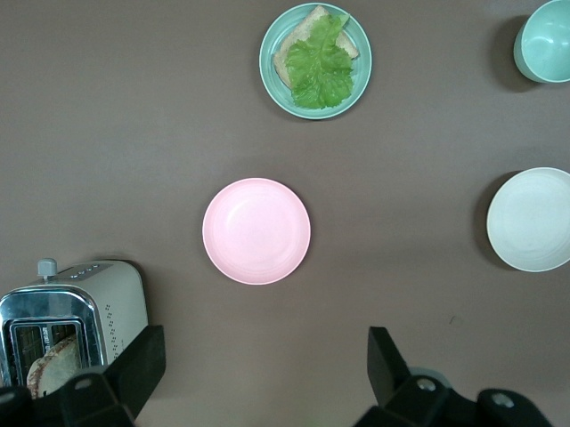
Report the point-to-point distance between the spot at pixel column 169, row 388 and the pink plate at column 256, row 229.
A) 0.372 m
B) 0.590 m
A
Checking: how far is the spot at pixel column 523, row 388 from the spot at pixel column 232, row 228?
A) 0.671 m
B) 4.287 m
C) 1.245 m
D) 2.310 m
A
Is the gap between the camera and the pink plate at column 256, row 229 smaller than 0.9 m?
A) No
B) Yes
B
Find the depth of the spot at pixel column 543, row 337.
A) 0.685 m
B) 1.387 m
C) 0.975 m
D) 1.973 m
A
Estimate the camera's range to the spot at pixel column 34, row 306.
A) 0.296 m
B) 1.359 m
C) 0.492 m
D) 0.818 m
C
